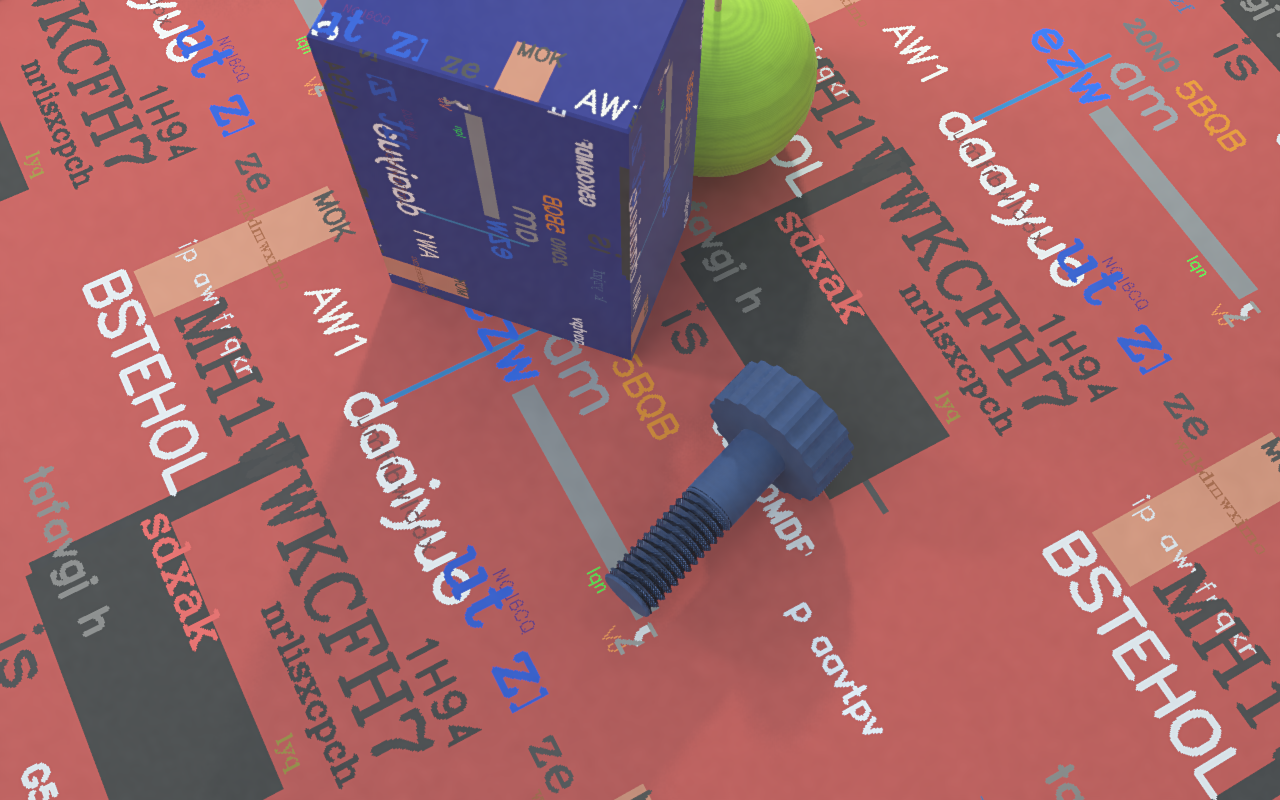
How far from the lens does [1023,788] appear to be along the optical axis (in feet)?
1.429

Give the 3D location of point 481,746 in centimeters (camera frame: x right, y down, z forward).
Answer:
(-5.2, 11.3, 44.1)

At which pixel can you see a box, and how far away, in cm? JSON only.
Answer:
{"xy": [522, 150], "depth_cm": 39.1}

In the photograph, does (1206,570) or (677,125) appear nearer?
(677,125)

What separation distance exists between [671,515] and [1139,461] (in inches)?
6.78

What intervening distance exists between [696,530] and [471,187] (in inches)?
5.11

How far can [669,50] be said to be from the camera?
381mm

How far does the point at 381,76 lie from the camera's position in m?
0.382

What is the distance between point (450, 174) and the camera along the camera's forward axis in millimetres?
418

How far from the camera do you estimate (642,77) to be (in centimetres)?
37.1

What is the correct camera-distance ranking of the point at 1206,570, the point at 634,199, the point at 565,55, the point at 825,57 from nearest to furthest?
the point at 565,55
the point at 634,199
the point at 1206,570
the point at 825,57

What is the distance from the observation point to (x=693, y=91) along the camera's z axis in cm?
44.0

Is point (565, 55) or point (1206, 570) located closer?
point (565, 55)

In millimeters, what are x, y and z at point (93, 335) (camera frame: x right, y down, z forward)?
(-202, -24, 500)

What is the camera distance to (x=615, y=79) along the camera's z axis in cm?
37.0

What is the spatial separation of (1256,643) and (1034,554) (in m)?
0.077

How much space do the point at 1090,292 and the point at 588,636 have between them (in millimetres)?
227

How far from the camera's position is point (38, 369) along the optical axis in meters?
0.494
